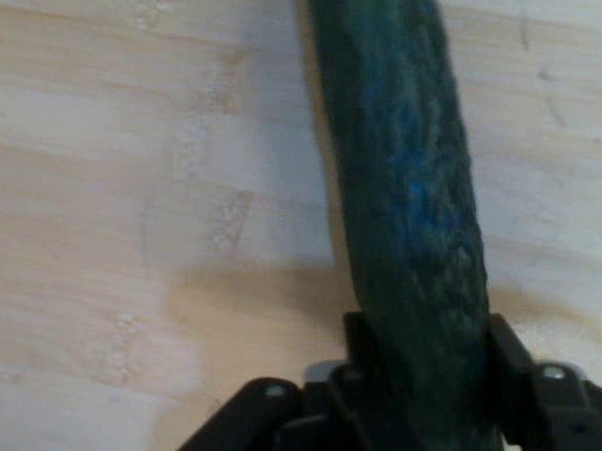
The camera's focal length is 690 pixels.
(1) the depth at the point at 432,307?
Solution: The camera sees the point at 432,307 at a depth of 15 cm.
(2) the depth at the point at 488,155?
Solution: The camera sees the point at 488,155 at a depth of 23 cm.
(3) the depth at the point at 387,79?
Solution: The camera sees the point at 387,79 at a depth of 15 cm.
(4) the depth at the point at 531,300?
Solution: The camera sees the point at 531,300 at a depth of 22 cm.
